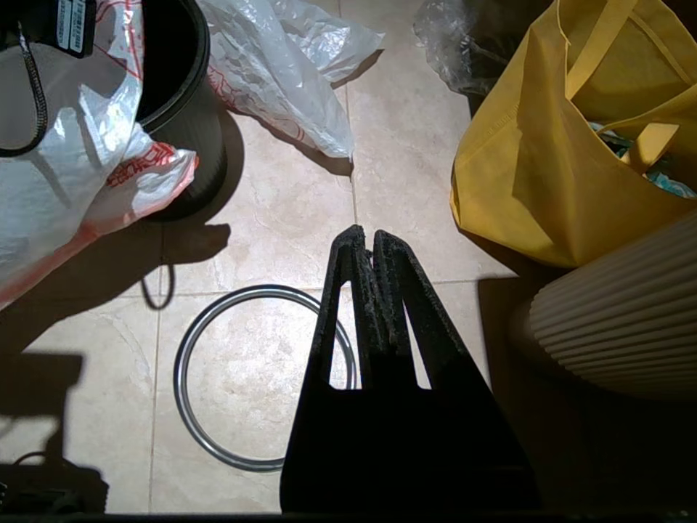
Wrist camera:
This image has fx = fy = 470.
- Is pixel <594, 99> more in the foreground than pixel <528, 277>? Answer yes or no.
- yes
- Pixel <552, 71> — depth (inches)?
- roughly 19.8 inches
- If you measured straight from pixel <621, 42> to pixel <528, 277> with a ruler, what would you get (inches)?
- roughly 14.0 inches
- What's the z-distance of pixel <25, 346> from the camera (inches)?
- roughly 26.0 inches
